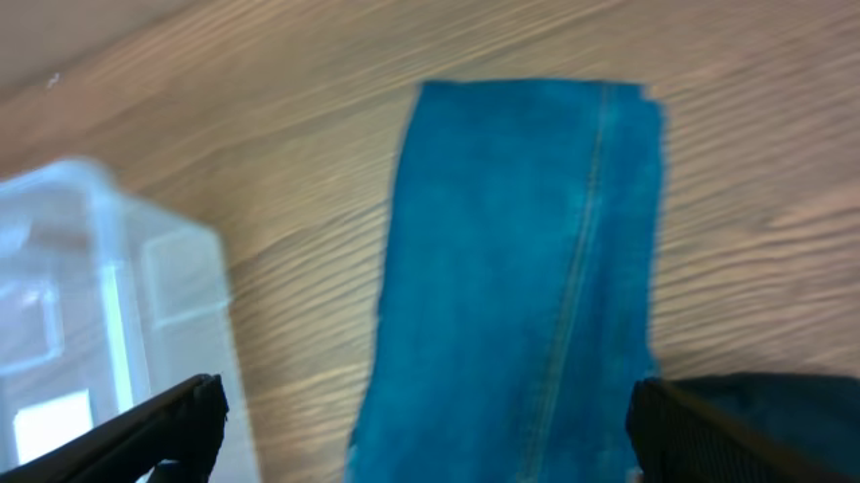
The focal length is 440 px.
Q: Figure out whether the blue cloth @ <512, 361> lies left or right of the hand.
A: Right.
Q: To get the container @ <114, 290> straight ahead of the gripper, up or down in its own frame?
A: Down.
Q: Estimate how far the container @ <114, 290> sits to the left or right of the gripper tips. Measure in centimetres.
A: Left: 17.6 centimetres.
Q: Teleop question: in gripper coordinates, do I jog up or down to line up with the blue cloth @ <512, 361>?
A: Down.
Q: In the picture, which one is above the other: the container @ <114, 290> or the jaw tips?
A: The container @ <114, 290>.
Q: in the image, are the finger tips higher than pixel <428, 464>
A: Yes.
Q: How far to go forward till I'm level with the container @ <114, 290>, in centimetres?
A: ~13.7 centimetres.
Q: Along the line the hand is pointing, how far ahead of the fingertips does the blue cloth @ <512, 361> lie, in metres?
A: ~0.154 metres.
